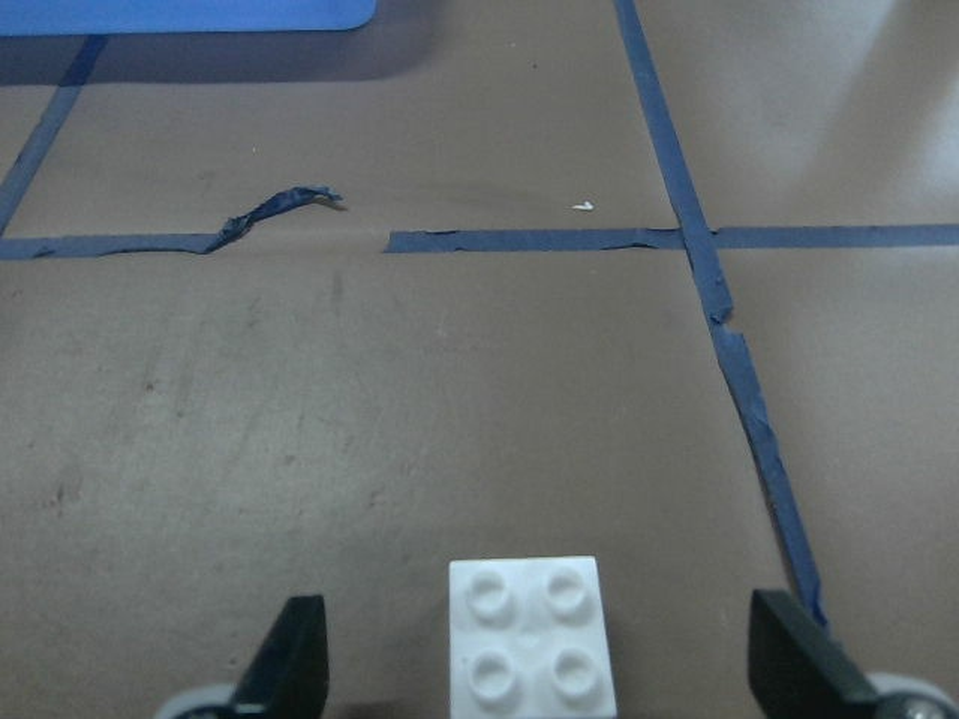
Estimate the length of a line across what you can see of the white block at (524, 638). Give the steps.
True size ≈ 3.1 cm
Edges: (450, 638), (606, 638)
Apparent size = 606 - 450 = 156 px
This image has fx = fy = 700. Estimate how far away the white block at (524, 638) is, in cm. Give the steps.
Depth = focal length * true size / apparent size = 700 * 3.1 / 156 = 13.9 cm
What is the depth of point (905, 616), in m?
0.164
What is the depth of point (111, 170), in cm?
25.6
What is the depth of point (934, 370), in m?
0.207
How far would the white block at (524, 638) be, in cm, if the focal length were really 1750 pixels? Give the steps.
Depth = focal length * true size / apparent size = 1750 * 3.1 / 156 = 34.8 cm
